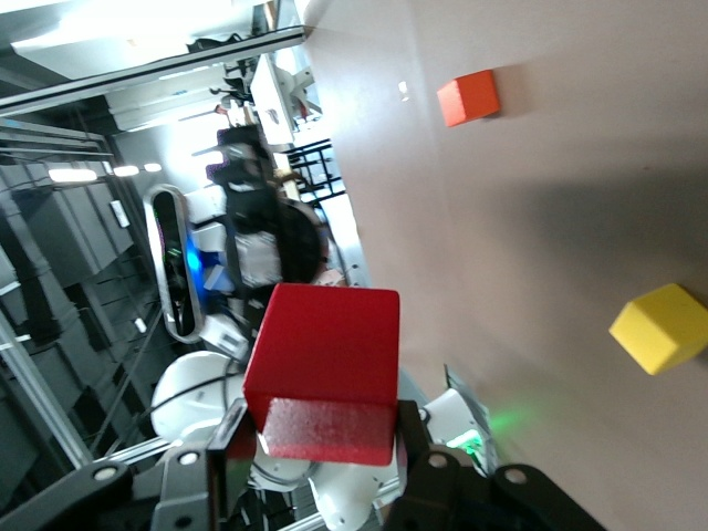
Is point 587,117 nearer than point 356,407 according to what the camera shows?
No

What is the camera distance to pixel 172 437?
54.6 centimetres

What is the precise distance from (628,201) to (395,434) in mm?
347

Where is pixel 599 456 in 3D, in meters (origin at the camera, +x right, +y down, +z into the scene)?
(0.316, 0.247, 0.553)

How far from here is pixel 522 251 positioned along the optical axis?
1.851 feet

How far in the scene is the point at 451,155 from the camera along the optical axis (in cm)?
66.1

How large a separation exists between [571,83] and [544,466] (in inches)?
24.05

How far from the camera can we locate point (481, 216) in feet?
2.09

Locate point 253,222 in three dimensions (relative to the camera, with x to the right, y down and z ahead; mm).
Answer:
(-65, -28, 271)

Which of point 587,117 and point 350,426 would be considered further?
point 587,117

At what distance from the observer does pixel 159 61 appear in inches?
51.38

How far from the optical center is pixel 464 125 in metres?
0.60

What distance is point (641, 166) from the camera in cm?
35.4

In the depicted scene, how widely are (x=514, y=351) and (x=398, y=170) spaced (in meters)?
0.44

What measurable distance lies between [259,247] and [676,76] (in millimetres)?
317

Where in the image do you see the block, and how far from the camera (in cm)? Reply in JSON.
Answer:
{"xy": [326, 355], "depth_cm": 14.6}

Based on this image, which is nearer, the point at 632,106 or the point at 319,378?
the point at 319,378

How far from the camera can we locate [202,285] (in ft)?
0.97
